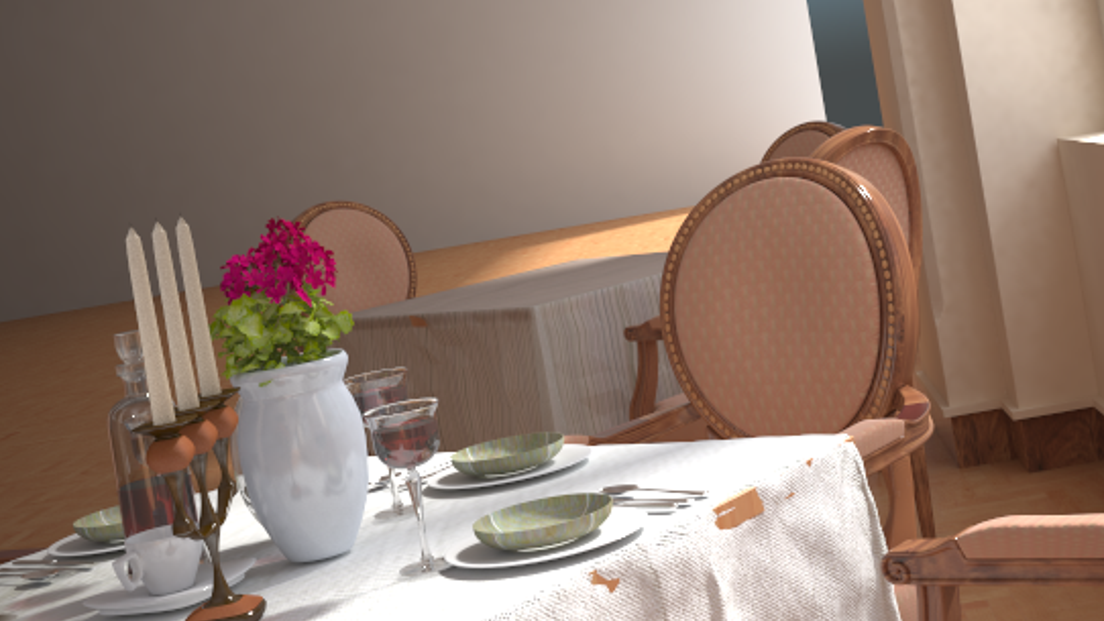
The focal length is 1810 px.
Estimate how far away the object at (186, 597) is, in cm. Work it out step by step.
Opposite edges: (93, 609), (253, 566)
Actual span ≈ 14.0 cm
Span in pixels = √((253 − 93)² + (609 − 566)²) = 166 px
Distance = focal length × actual span ÷ span in pixels = 1810 × 14.0 ÷ 166 = 152.7 cm
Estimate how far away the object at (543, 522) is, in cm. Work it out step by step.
Opposite edges: (473, 531), (612, 506)
Actual span ≈ 11.8 cm
Span in pixels = √((612 − 473)² + (531 − 506)²) = 141 px
Distance = focal length × actual span ÷ span in pixels = 1810 × 11.8 ÷ 141 = 151.5 cm
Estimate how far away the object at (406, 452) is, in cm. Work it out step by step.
Opposite edges: (422, 397), (422, 569)
Actual span ≈ 14.1 cm
Span in pixels = 569 − 397 = 172 px
Distance = focal length × actual span ÷ span in pixels = 1810 × 14.1 ÷ 172 = 148.4 cm
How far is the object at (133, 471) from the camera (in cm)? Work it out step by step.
Opposite edges: (136, 331), (152, 595)
Actual span ≈ 23.8 cm
Span in pixels = √((152 − 136)² + (595 − 331)²) = 264 px
Distance = focal length × actual span ÷ span in pixels = 1810 × 23.8 ÷ 264 = 163.2 cm
